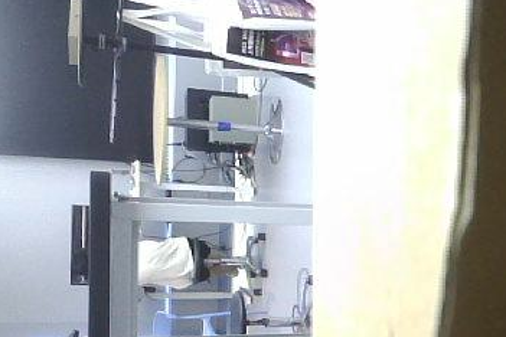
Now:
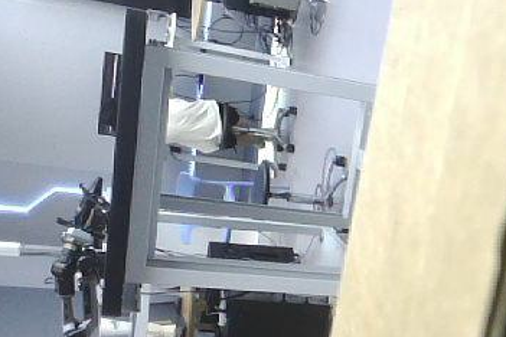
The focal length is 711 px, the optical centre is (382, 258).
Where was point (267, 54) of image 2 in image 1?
[231, 186]
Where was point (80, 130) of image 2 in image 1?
[52, 283]
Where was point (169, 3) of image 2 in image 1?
[131, 153]
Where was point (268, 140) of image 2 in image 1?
[241, 268]
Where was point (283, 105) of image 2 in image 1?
[252, 233]
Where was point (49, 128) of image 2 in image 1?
[21, 286]
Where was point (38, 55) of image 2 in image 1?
[6, 217]
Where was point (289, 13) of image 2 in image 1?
[248, 147]
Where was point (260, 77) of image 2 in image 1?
[225, 215]
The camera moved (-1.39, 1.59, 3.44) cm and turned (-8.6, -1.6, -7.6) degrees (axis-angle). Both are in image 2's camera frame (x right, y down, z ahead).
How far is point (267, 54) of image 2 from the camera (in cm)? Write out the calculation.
Same point in image 1: (231, 186)
Lens distortion: small
Corrected for the turn = (231, 186) rotated by (8.6, 1.6, 7.6) degrees = (266, 58)
Parallax in y = 58 − 54 = 4 px, too small to triangulate
Depth by eye ≈ 519.6 cm
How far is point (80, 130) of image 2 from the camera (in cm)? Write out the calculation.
Same point in image 1: (52, 283)
Lens distortion: small
Corrected for the turn = (52, 283) rotated by (8.6, 1.6, 7.6) degrees = (79, 134)
Parallax in y = 134 − 130 = 4 px, too small to triangulate
Depth by eye ≈ 451.8 cm
